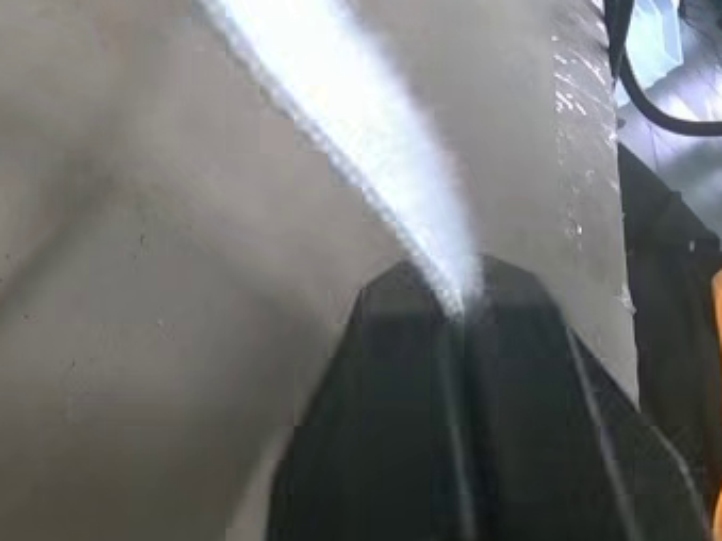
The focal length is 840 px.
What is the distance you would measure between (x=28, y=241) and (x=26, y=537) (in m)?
0.038

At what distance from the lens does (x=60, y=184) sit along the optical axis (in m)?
0.115

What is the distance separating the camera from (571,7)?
0.266m

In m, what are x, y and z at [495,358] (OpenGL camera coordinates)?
(0.011, -0.007, -0.069)

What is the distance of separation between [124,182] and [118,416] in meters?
0.036

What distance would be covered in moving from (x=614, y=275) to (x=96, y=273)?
0.416 feet

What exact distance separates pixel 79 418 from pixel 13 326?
0.045 feet

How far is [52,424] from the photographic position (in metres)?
0.098

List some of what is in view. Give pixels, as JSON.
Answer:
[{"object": "strap", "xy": [280, 24]}]

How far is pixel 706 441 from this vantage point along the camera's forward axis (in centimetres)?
84.3

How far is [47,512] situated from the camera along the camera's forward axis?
0.306ft

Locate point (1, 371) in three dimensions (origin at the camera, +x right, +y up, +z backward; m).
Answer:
(-0.042, -0.012, -0.098)

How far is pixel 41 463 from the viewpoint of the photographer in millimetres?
96

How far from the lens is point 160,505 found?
0.102 metres

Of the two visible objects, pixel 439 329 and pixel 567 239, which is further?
pixel 567 239

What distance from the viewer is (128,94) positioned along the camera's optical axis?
131mm
